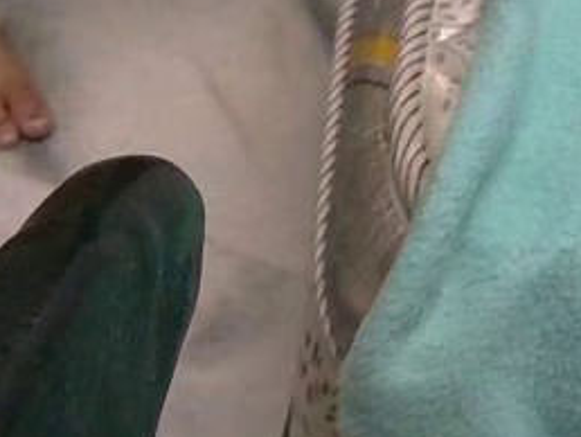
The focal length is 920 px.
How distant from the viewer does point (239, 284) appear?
71.7 centimetres

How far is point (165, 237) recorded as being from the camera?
95mm

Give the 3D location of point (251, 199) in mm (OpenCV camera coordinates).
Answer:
(-29, -16, 761)

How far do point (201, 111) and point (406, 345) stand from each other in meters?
0.609

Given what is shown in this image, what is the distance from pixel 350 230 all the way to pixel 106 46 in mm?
637

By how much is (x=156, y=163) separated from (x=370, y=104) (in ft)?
0.597

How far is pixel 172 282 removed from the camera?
0.098m

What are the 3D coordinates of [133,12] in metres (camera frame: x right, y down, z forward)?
(-0.142, -0.192, 0.873)

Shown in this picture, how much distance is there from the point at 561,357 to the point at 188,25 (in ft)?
2.281

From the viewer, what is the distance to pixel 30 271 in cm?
7.6

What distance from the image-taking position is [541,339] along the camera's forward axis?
220 mm

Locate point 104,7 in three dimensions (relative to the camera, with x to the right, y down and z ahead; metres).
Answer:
(-0.169, -0.196, 0.877)

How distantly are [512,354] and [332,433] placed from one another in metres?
0.104

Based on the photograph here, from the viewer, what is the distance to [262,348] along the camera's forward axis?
2.250ft

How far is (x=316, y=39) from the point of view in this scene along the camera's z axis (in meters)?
0.849

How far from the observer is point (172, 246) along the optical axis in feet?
0.318

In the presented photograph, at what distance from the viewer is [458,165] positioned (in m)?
0.224

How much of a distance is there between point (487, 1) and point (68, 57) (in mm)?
646
